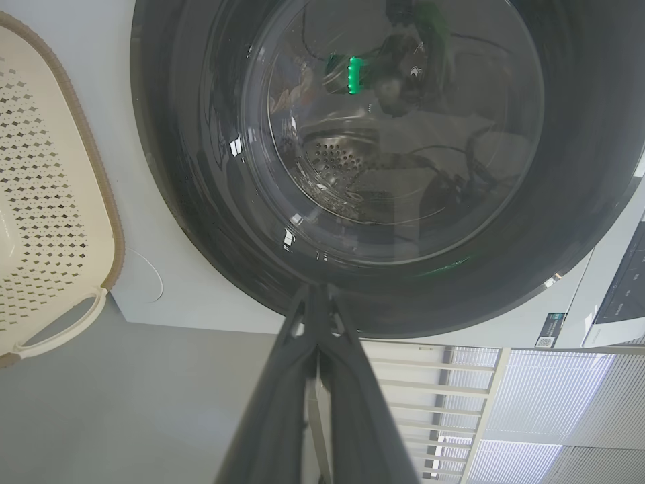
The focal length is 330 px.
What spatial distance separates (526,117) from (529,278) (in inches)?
6.35

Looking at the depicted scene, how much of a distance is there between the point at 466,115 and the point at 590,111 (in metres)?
0.100

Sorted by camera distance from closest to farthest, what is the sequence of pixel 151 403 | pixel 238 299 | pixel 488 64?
pixel 488 64 < pixel 238 299 < pixel 151 403

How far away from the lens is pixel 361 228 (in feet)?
1.300

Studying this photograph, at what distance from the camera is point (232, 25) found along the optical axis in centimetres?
27.8

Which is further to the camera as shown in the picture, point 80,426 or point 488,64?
point 80,426

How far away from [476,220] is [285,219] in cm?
21.4

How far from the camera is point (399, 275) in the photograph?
384 mm

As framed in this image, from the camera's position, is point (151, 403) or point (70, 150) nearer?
point (70, 150)

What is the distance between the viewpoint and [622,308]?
38.1 centimetres

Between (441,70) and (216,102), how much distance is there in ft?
0.702

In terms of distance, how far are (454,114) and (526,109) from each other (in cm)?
6.3

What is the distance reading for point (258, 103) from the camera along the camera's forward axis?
0.339 metres

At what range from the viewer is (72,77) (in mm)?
345

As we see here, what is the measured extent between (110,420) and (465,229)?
64.5 centimetres

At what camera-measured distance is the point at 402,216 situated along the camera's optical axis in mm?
378

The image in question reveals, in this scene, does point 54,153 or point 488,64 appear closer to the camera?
point 488,64

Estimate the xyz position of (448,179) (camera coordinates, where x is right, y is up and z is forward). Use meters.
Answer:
(0.134, 0.066, 0.344)

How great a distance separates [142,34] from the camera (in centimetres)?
27.9

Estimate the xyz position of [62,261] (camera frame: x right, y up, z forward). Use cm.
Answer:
(-32.5, -2.4, 40.6)

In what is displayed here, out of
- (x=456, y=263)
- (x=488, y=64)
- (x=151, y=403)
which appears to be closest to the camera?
(x=488, y=64)

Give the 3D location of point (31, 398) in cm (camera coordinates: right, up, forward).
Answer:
(-38.9, -21.0, 42.9)

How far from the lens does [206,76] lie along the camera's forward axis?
296 mm
